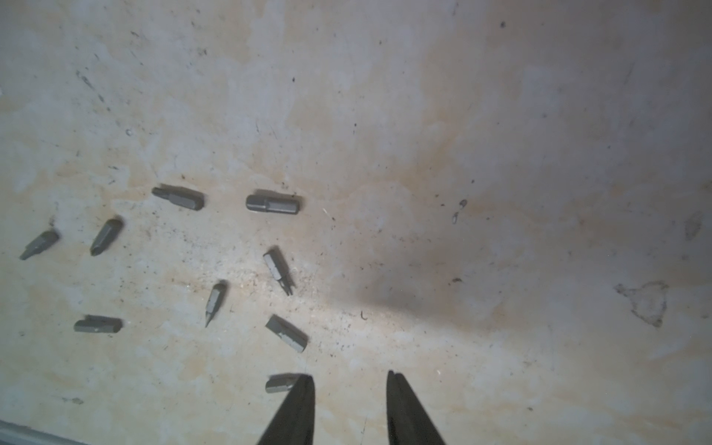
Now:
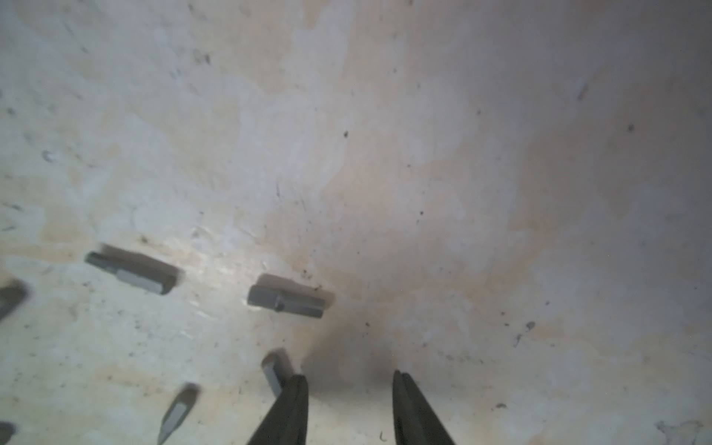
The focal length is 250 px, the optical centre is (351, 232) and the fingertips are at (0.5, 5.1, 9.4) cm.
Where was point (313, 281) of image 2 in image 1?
[290, 190]
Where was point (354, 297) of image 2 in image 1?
[320, 198]
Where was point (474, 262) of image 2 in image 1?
[403, 156]
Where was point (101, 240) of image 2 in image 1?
[159, 181]
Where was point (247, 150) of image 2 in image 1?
[235, 104]
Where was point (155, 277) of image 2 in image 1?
[191, 197]
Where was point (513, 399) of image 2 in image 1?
[466, 273]
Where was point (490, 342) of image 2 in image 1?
[432, 222]
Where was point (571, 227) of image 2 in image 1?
[475, 113]
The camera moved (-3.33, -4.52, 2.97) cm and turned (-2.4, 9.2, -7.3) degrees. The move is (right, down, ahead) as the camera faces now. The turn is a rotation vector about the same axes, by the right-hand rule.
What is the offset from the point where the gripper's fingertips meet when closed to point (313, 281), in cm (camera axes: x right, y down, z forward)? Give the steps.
In image 1: (290, 190)
Lens distortion: small
Without the rotation = (290, 190) rotated by (2.4, -9.2, 7.3) degrees = (252, 166)
Parallax in y = 166 − 281 = -115 px
Pixels from centre = 166 − 232 = -66 px
Depth = (focal length × move down − pixels from centre × move ahead) ÷ parallax = (250 × (-4.52) − (-66) × 2.97) ÷ (-115) = (-1130 − (-196.02)) ÷ (-115) = -933.98 ÷ (-115) = 8.1 cm
Right of the camera = (x − centre x) × depth ÷ focal length = (313 − 351) × 8.1 ÷ 250 = -1.2 cm
Down from the camera = (y − centre y) × depth ÷ focal length = (281 − 232) × 8.1 ÷ 250 = 1.6 cm
From the fingertips = (right, down, depth) − fingertips = (-1.2, 1.6, 8.1) − (0.5, 5.1, 9.4) = (-1.7, -3.5, -1.3) cm
Between the fingers? no
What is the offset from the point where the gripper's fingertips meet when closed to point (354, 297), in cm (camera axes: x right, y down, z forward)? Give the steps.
In image 1: (320, 198)
Lens distortion: small
Without the rotation = (320, 198) rotated by (2.4, -9.2, 7.3) degrees = (283, 180)
Parallax in y = 180 − 297 = -117 px
Pixels from centre = 180 − 232 = -52 px
Depth = (focal length × move down − pixels from centre × move ahead) ÷ parallax = (250 × (-4.52) − (-52) × 2.97) ÷ (-117) = (-1130 − (-154.44)) ÷ (-117) = -975.56 ÷ (-117) = 8.3 cm
Right of the camera ≈ 0.1 cm
Down from the camera ≈ 2.0 cm
From the fingertips = (right, down, depth) − fingertips = (0.1, 2.0, 8.3) − (0.5, 5.1, 9.4) = (-0.4, -3.1, -1.1) cm
Between the fingers? no
